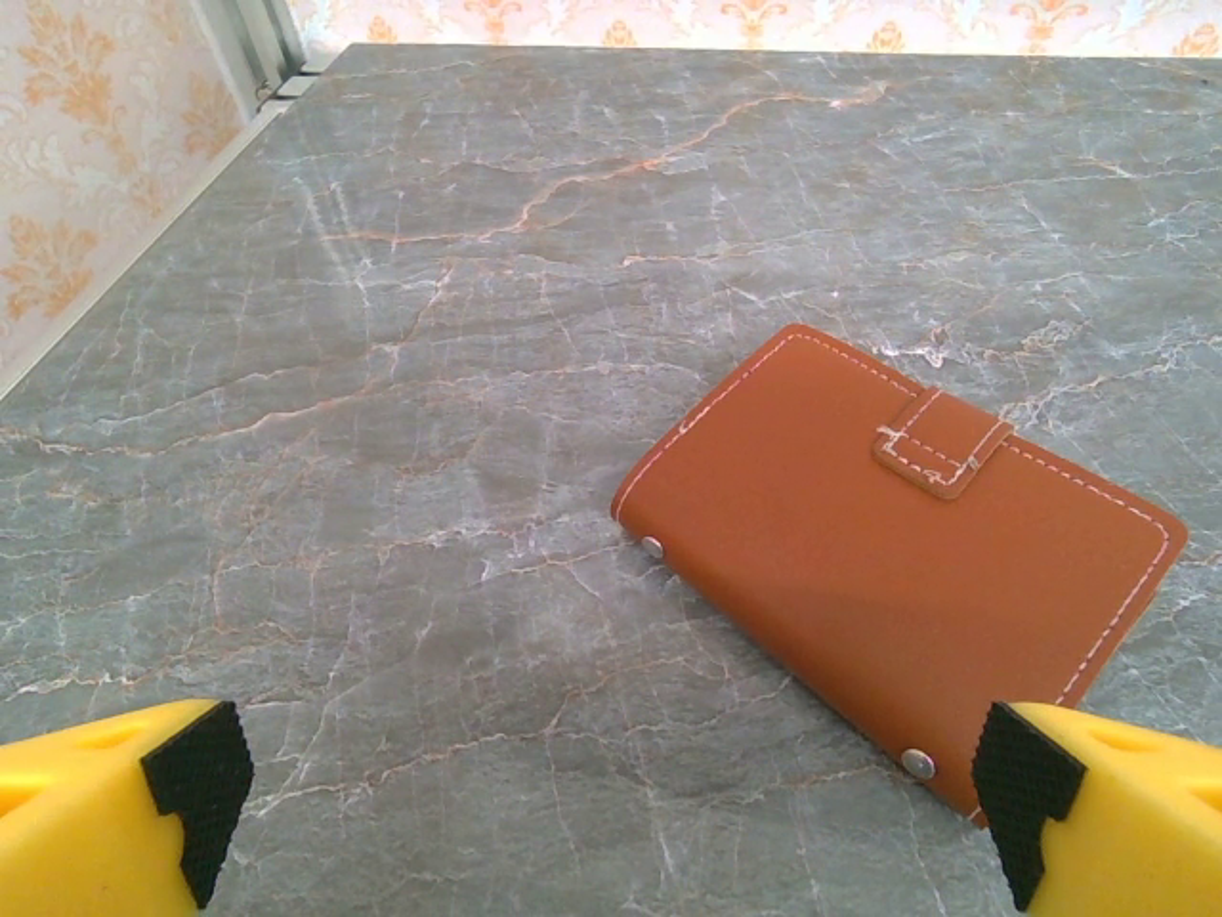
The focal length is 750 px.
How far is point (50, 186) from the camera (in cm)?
34.3
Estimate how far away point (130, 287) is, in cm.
28.8
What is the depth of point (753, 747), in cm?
16.2
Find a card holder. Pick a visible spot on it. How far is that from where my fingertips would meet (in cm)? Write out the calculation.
Where the fingertips would meet: pixel (611, 738), depth: about 9.4 cm
Card holder: pixel (927, 564), depth: about 16.3 cm
Forward = object depth - fingertip depth = 16.3 - 9.4 = 6.9 cm
Right of the fingertips: about 7.0 cm
Down from the fingertips: about -1.2 cm
Straight-line distance = sqrt(forward^2 + right^2 + down^2) = sqrt(6.9^2 + 7.0^2 + (-1.2)^2) = 9.9 cm
